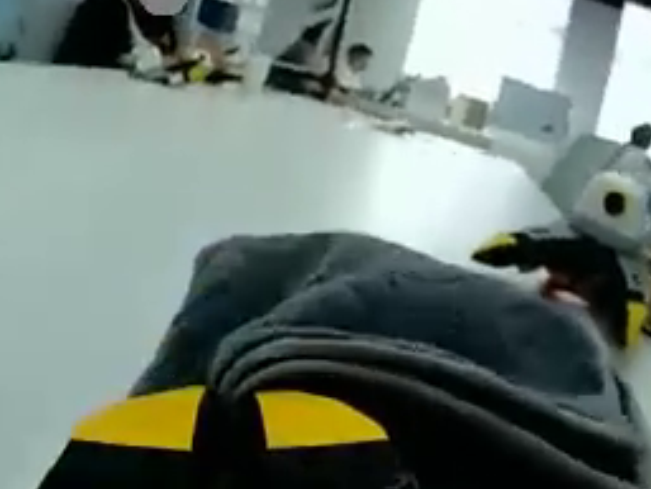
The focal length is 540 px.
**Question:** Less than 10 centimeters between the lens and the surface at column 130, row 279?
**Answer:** No

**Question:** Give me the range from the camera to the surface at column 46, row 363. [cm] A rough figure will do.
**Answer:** I'd estimate 21 centimeters.

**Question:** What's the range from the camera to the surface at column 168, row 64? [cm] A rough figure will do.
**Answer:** 133 centimeters from the camera.

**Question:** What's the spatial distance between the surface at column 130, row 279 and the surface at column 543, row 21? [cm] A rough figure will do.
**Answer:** About 629 centimeters apart.

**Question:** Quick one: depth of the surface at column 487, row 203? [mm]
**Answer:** Roughly 899 millimeters from the viewpoint.

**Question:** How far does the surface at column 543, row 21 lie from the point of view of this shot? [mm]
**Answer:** About 5440 millimeters.

